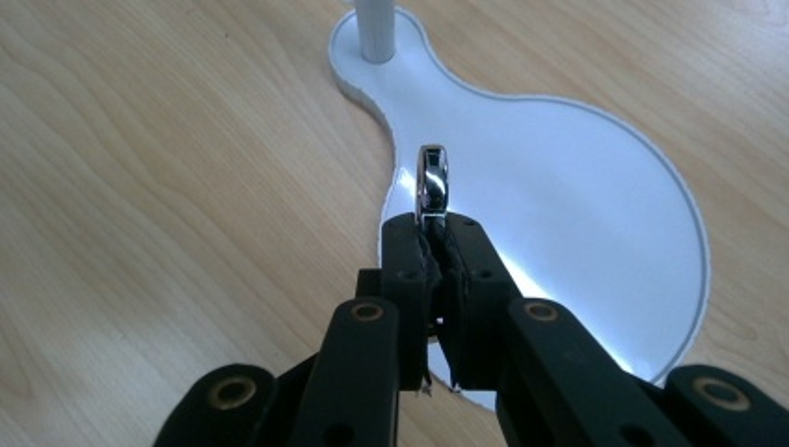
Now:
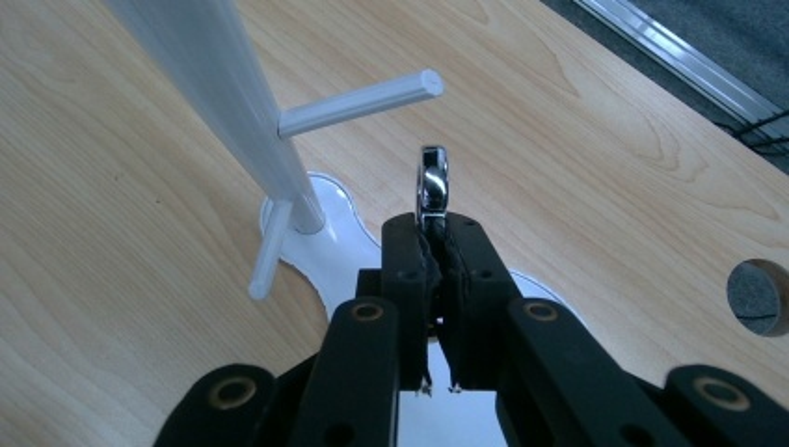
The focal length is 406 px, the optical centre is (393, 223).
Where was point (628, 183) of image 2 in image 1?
[728, 39]
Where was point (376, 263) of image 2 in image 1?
[449, 96]
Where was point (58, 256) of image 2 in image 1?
[128, 81]
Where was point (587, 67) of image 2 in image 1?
out of view
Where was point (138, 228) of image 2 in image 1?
[206, 59]
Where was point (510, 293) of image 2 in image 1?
on the gripper
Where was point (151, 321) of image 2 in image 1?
[214, 146]
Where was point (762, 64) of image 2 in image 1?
out of view
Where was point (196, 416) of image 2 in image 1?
on the gripper
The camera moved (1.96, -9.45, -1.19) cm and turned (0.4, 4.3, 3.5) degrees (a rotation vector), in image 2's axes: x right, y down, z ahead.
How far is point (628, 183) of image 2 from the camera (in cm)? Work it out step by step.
Match in image 1: (728, 39)
Lens distortion: small
Without the rotation = (728, 39) rotated by (-0.4, -4.3, -3.5) degrees = (668, 34)
Parallax in y = 34 − 183 = -149 px
Pixels from centre = 34 − 223 = -189 px
Depth = (focal length × move down − pixels from centre × move ahead) / parallax = (406 × (-9.45) − (-189) × (-1.19)) / (-149) = (-3836.7 − 224.91) / (-149) = -4061.61 / (-149) = 27.3 cm
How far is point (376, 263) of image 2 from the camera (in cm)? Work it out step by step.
Match in image 1: (449, 96)
Lens distortion: small
Without the rotation = (449, 96) rotated by (-0.4, -4.3, -3.5) degrees = (410, 98)
Parallax in y = 98 − 263 = -165 px
Pixels from centre = 98 − 223 = -125 px
Depth = (focal length × move down − pixels from centre × move ahead) / parallax = (406 × (-9.45) − (-125) × (-1.19)) / (-165) = (-3836.7 − 148.75) / (-165) = -3985.45 / (-165) = 24.2 cm
